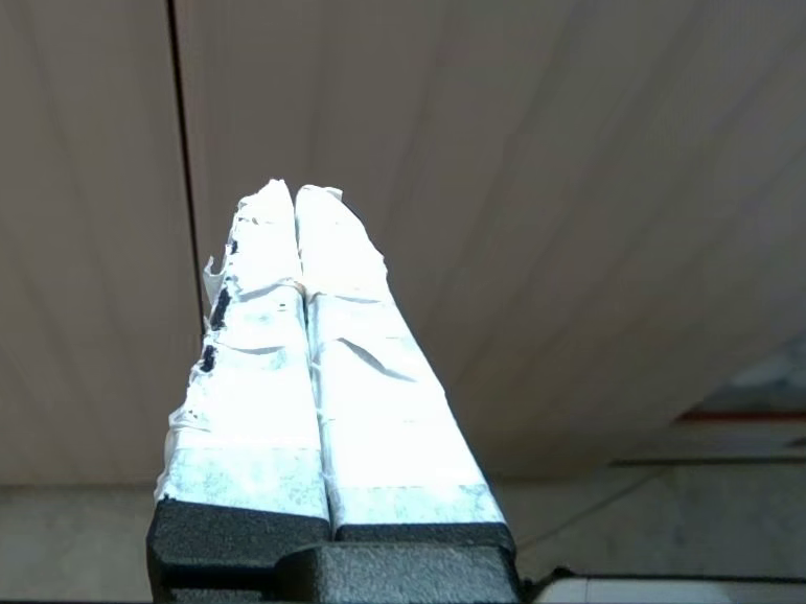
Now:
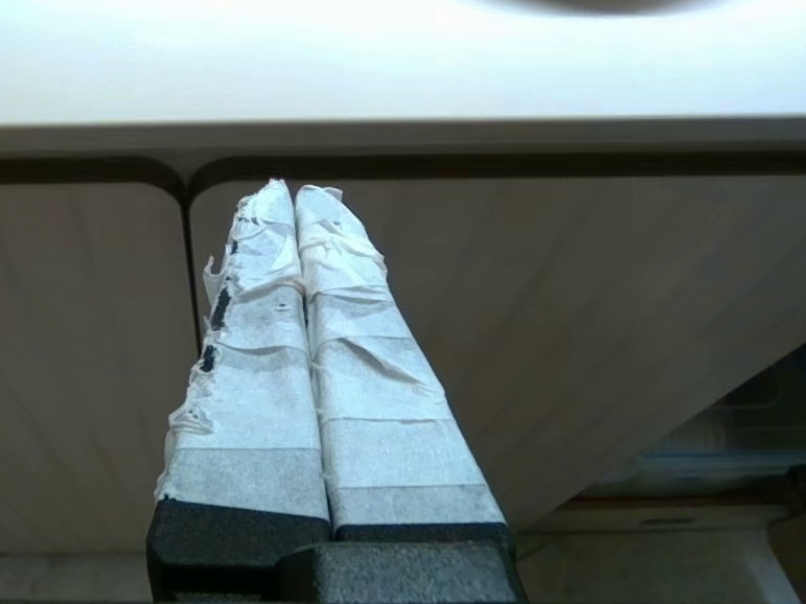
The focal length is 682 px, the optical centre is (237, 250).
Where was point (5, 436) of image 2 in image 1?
out of view
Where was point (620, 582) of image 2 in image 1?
[748, 528]
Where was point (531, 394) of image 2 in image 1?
[764, 123]
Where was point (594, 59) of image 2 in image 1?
out of view
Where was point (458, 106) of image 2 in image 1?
out of view
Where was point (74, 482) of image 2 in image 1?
out of view
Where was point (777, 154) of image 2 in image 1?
out of view
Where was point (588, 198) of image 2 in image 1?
out of view
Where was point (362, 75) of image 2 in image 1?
out of view
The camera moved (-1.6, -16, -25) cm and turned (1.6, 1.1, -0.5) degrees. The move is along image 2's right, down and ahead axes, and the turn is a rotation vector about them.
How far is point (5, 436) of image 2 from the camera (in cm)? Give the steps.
Match in image 1: out of view, so can't triangulate
Depth by eye ~ 61.4 cm
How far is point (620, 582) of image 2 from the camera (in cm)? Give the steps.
Match in image 1: (748, 528)
Lens distortion: small
With the camera's turn undone = (748, 528) rotated by (-1.6, -1.1, 0.5) degrees = (731, 551)
Disparity in x = 731 - 620 = 111 px
Pixels from centre = 731 - 237 = 494 px
Depth = (focal length * move right - pixels from centre * move ahead) / disparity = (682 * (-1.6) - 494 * (-25)) / 111 = (-1091.2 - (-12350)) / 111 = 11258.8 / 111 = 101.4 cm
